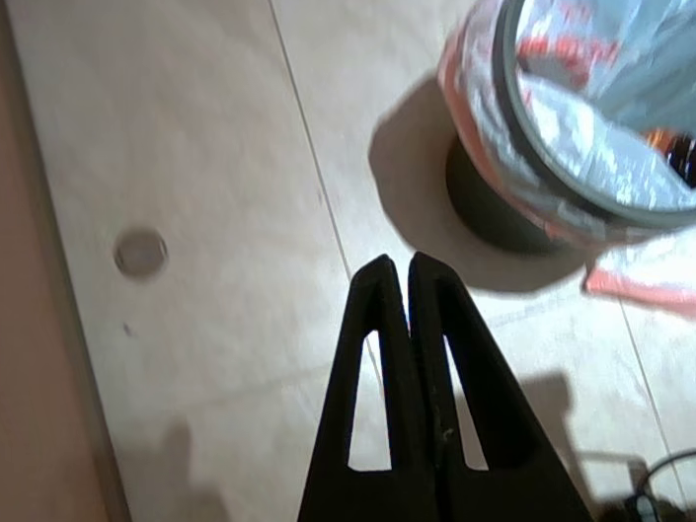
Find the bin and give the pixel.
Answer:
(492, 209)

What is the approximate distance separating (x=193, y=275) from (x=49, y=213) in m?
0.167

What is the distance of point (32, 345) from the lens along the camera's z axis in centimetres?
54.0

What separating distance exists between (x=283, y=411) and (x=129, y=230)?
271 millimetres

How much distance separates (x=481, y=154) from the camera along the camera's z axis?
529mm

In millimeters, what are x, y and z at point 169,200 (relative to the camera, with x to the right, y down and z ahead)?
(-209, -68, 748)

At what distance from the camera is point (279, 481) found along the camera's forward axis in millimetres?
681

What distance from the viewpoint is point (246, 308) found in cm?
71.7

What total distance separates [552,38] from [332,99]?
12.85 inches

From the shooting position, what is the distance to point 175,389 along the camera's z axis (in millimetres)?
695

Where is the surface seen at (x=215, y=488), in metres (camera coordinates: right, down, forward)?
(-0.144, 0.245, 0.676)

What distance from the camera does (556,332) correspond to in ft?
2.428

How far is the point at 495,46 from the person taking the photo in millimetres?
507

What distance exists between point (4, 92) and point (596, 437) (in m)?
0.732

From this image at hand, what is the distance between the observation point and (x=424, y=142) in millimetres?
795

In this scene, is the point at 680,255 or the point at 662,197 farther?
the point at 680,255

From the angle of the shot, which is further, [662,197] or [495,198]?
[495,198]
